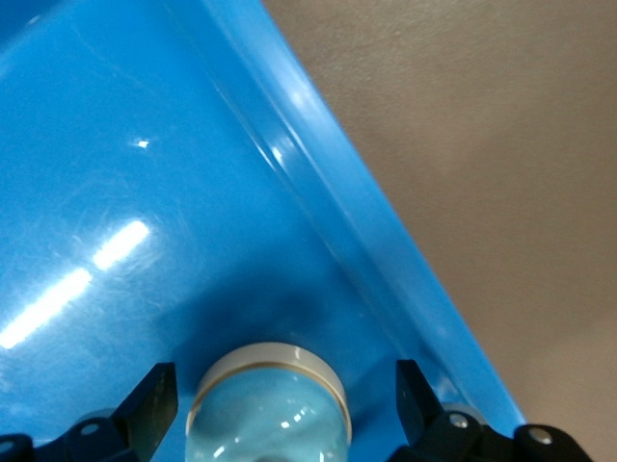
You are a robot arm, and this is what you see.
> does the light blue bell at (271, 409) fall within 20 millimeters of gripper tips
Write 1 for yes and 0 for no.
0
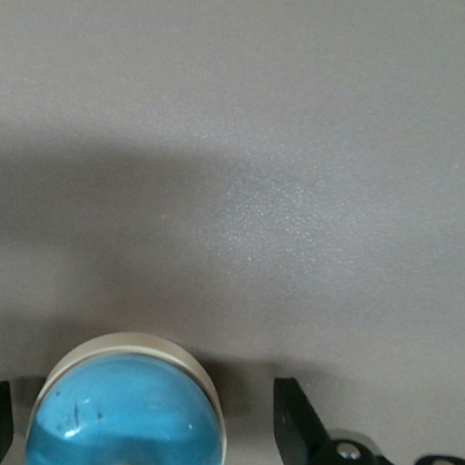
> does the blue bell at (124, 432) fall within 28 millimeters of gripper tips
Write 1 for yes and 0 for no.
0
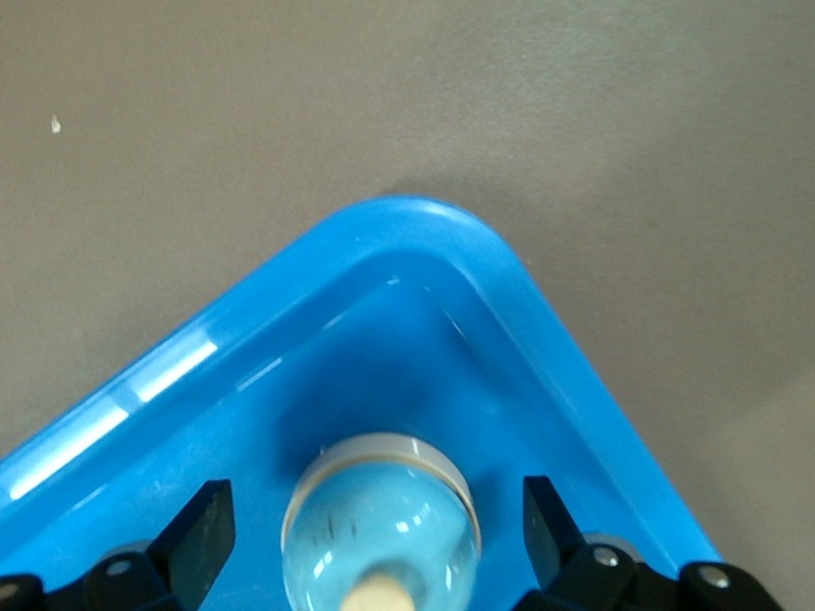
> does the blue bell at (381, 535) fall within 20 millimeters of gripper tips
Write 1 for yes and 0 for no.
0
